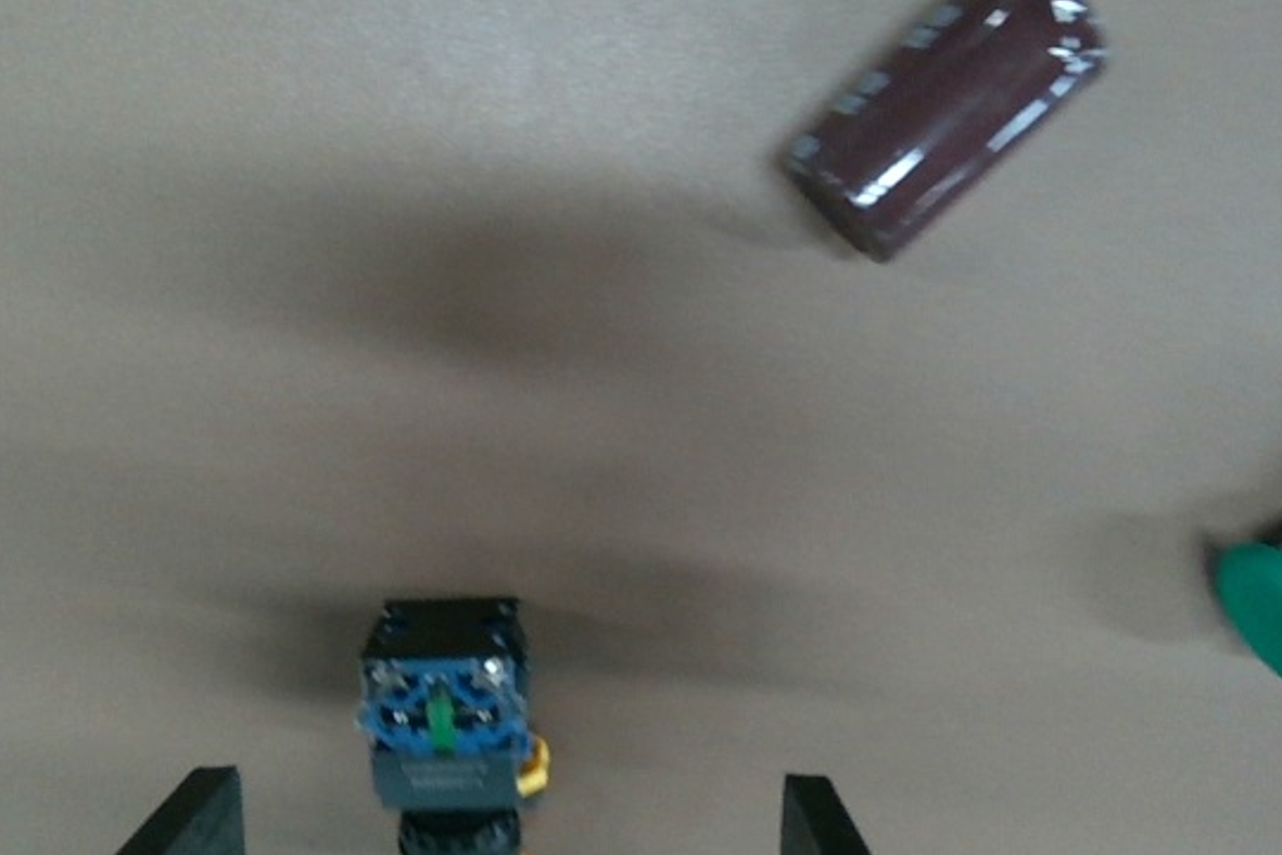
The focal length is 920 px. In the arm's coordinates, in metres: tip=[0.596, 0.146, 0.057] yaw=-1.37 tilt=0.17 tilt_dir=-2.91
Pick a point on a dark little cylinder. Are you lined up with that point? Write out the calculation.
Dark little cylinder: at (1010, 46)
Going straight down, the gripper lands at: (528, 670)
Error right in the picture ≈ 0.088 m
Error up in the picture ≈ 0.127 m
Picture right, in the arm's axes = (cos(yaw), sin(yaw)) = (cos(-1.37), sin(-1.37)) = (0.199, -0.980)
Picture up, in the arm's axes = (-sin(yaw), cos(yaw)) = (0.980, 0.199)
Move = error right × picture right + error up × picture up = 0.088 × (0.199, -0.980) + 0.127 × (0.980, 0.199) = (0.142, -0.061) m
New position = tip + move = (0.596, 0.146) + (0.142, -0.061) = (0.738, 0.085) m
Distance to move = √(0.142² + (-0.061)²) = 0.155 m
Lined up (within 0.02 m)? 0.155 ≥ 0.02, so no
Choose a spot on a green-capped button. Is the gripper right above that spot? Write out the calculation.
Green-capped button: at (1273, 592)
Going straight down, the gripper lands at: (528, 670)
Error right in the picture ≈ 0.165 m
Error up in the picture ≈ 0.017 m
Picture right, in the arm's axes = (cos(yaw), sin(yaw)) = (cos(-1.37), sin(-1.37)) = (0.199, -0.980)
Picture up, in the arm's axes = (-sin(yaw), cos(yaw)) = (0.980, 0.199)
Move = error right × picture right + error up × picture up = 0.165 × (0.199, -0.980) + 0.017 × (0.980, 0.199) = (0.049, -0.158) m
New position = tip + move = (0.596, 0.146) + (0.049, -0.158) = (0.645, -0.012) m
Distance to move = √(0.049² + (-0.158)²) = 0.165 m
Lined up (within 0.02 m)? 0.165 ≥ 0.02, so no
